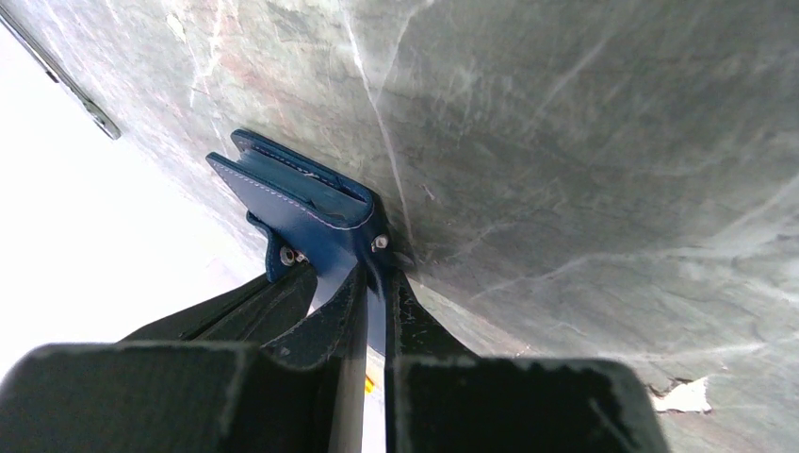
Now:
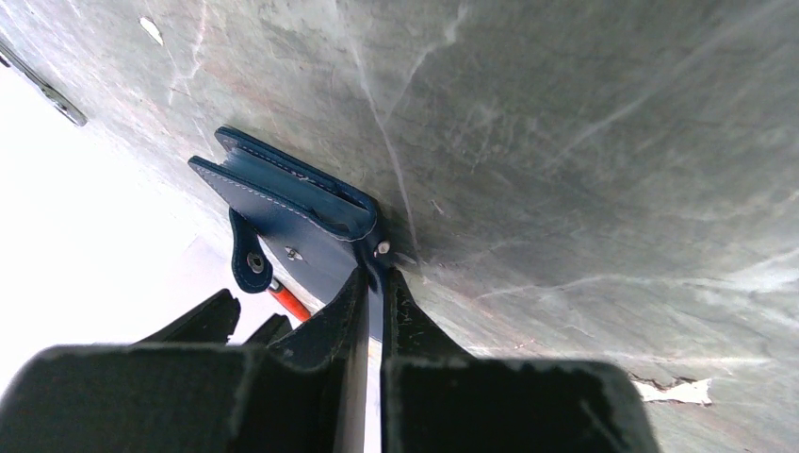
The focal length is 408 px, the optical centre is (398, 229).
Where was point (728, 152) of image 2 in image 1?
[690, 91]
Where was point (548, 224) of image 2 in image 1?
[532, 199]
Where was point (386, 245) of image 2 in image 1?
[384, 240]
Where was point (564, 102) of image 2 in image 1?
[535, 55]
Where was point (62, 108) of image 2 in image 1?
[101, 122]
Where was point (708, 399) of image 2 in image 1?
[707, 405]
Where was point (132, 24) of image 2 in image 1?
[160, 23]
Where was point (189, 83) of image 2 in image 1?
[208, 80]
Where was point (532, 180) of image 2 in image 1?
[513, 149]
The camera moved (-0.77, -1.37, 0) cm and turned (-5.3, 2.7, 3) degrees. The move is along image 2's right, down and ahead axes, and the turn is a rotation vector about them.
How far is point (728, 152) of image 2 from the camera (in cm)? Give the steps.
Same point in image 1: (690, 91)
Lens distortion: small
Without the rotation = (690, 91) rotated by (5.3, -2.7, -3) degrees = (664, 38)
Parallax in y = 38 - 152 = -114 px
Pixels from centre = 38 - 229 = -191 px
Depth = (focal length * move down - pixels from centre * move ahead) / parallax = (408 * (-1.37) - (-191) * 0) / (-114) = (-558.96 - 0) / (-114) = -558.96 / (-114) = 4.9 cm
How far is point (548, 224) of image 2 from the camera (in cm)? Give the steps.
Same point in image 1: (532, 199)
Lens distortion: small
Without the rotation = (532, 199) rotated by (5.3, -2.7, -3) degrees = (510, 155)
Parallax in y = 155 - 224 = -69 px
Pixels from centre = 155 - 229 = -74 px
Depth = (focal length * move down - pixels from centre * move ahead) / parallax = (408 * (-1.37) - (-74) * 0) / (-69) = (-558.96 - 0) / (-69) = -558.96 / (-69) = 8.1 cm
